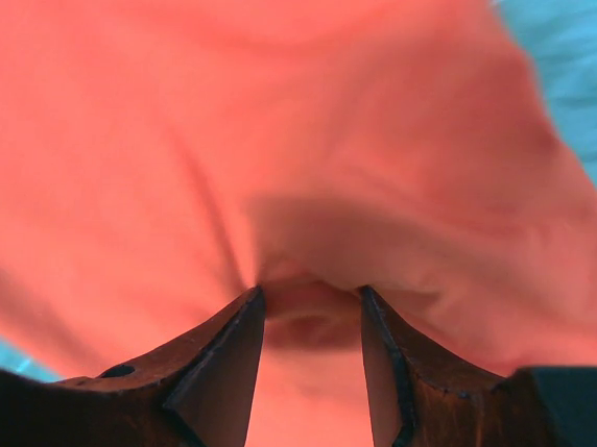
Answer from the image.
Straight-line distance, gripper fingertips to the orange cloth at (188, 151)?
(A) 4 centimeters (B) 2 centimeters (C) 7 centimeters
C
